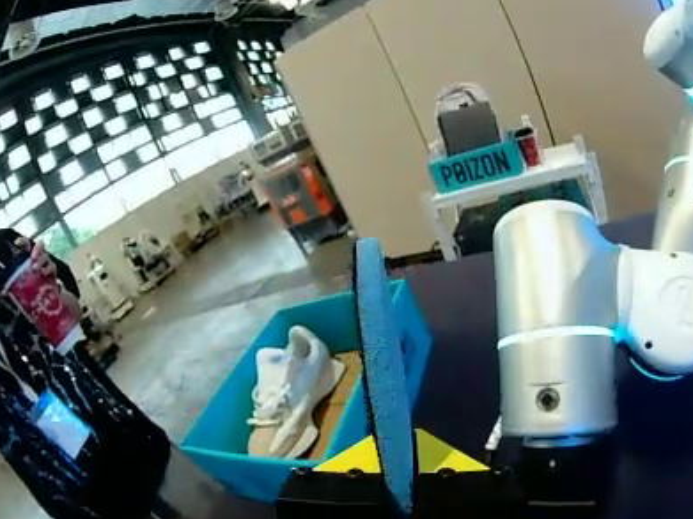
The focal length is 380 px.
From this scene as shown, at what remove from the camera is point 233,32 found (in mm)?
7424

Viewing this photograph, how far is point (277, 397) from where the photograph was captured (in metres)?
0.566

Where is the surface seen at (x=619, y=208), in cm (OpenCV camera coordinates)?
(144.9, -31.2, 162.0)

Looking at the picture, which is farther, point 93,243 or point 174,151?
point 174,151

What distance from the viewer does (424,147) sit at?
7.103 feet

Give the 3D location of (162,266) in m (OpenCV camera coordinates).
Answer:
(-3.959, 0.083, 7.341)

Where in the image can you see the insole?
(383, 369)

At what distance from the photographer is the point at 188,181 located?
7833mm

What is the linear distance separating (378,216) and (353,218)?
22.0cm

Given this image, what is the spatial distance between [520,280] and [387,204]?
2.326 meters

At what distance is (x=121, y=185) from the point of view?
22.152ft

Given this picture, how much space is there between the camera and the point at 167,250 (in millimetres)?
7424

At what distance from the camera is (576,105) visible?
59.34 inches

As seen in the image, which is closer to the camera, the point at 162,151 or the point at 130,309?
the point at 130,309

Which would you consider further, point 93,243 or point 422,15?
point 93,243

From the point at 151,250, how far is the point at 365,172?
6.391 m

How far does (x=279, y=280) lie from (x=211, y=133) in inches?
226.67

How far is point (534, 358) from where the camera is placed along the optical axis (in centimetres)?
23.1
